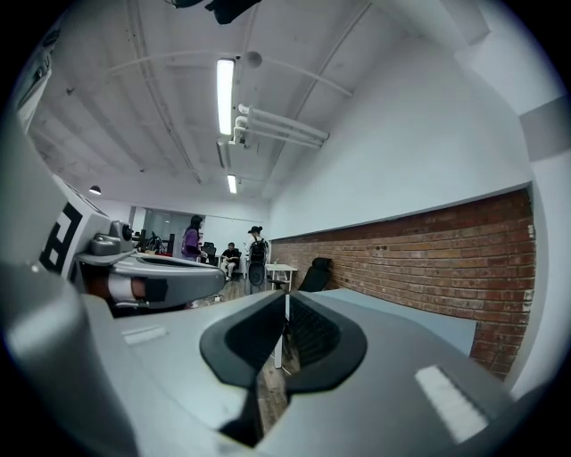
<question>What's the distance to the point at 315,235 from the camera position? Round it. Answer in a sentence.</question>
<answer>Looking through the camera, the point at 315,235 is about 209 centimeters away.</answer>
<question>How far do you reckon the point at 305,137 is from the point at 256,191? Round it. Answer in a sentence.</question>
<answer>The actual distance between the point at 305,137 and the point at 256,191 is close to 320 centimeters.</answer>
<question>From the point at 392,277, how far is the point at 186,156? Round it. Answer in a sentence.</question>
<answer>The Euclidean distance from the point at 392,277 to the point at 186,156 measures 472 centimeters.</answer>
<question>how far is the point at 218,202 from the point at 249,201 in real life
Round it. Reply in plain English.</question>
<answer>Straight-line distance, the point at 249,201 to the point at 218,202: 118 centimeters.</answer>
<question>Please verify whether the lens is less than 40 centimeters from the point at 392,277. Answer yes or no.</question>
<answer>No.</answer>
<question>Find the distance between the point at 249,201 and the camera. Round it. Answer in a sentence.</question>
<answer>The point at 249,201 has a depth from the camera of 500 centimeters.</answer>
<question>Determine whether the point at 256,191 is positioned at a distance of less than 1000 centimeters from the camera. Answer yes or no.</question>
<answer>Yes.</answer>
<question>farther from camera: the point at 186,156 or the point at 218,202? Answer in a sentence.</question>
<answer>Of the point at 186,156 and the point at 218,202, the camera is farther from the point at 218,202.</answer>
